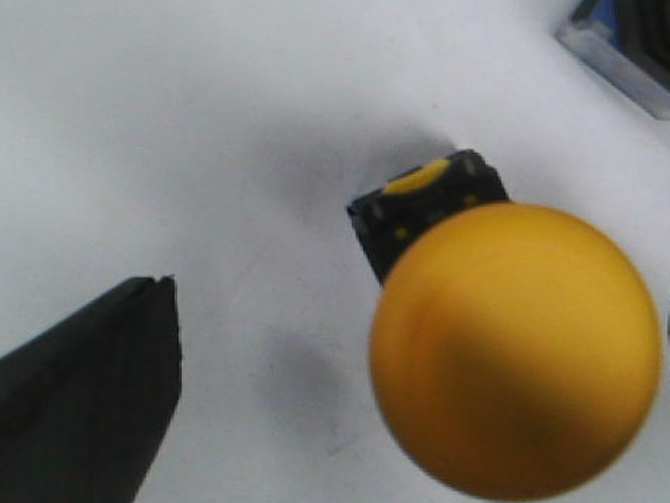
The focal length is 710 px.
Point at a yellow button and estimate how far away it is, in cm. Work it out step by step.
Location: (515, 332)
Edge pixels: (515, 204), (515, 499)
Size in pixels = 499 - 204 = 295 px
Actual size: about 3.7 cm
Distance from the camera = focal length * actual size / size in pixels = 710 * 3.7 / 295 = 8.9 cm
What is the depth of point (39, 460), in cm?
6.9
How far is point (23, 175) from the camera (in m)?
0.15
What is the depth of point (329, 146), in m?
0.16
